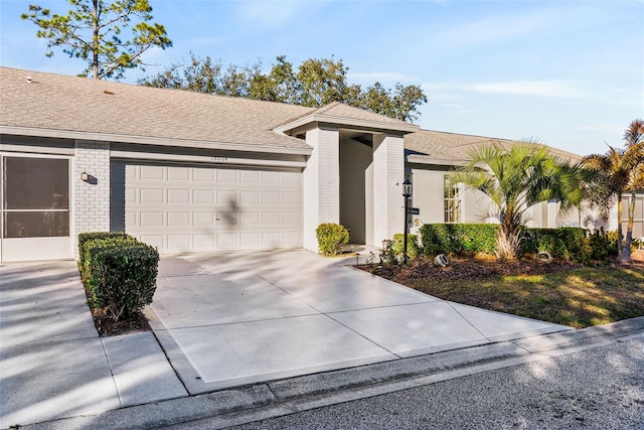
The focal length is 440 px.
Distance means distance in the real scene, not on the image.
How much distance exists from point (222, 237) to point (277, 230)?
1593 millimetres

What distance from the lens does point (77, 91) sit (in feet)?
41.9

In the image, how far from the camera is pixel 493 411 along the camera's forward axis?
346 cm

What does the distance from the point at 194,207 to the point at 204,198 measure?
14.1 inches

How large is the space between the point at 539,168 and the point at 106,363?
9.68m

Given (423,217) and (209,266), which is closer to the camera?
(209,266)

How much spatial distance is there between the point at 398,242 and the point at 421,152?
16.6 ft

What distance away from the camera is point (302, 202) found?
13.0 meters

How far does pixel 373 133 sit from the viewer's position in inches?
533

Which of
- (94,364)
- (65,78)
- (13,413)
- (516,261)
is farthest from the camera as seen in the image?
(65,78)

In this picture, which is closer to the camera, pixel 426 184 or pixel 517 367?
pixel 517 367

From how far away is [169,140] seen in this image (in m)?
10.8

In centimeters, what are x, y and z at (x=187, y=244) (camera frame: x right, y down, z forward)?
(-345, 75, 1140)

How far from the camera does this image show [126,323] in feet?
17.4

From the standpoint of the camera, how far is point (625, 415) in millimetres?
3396

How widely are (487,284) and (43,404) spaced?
23.2ft

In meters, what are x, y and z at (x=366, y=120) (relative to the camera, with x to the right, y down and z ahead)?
(1.29, -2.72, 12.79)

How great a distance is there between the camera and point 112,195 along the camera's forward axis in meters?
10.5

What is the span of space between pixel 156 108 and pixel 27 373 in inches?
415

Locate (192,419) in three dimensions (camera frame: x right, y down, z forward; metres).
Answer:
(-0.96, 1.51, 3.28)

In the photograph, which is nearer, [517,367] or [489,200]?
[517,367]

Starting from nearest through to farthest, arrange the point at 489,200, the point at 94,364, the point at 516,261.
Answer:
the point at 94,364 → the point at 516,261 → the point at 489,200

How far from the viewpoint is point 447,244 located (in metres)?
11.7
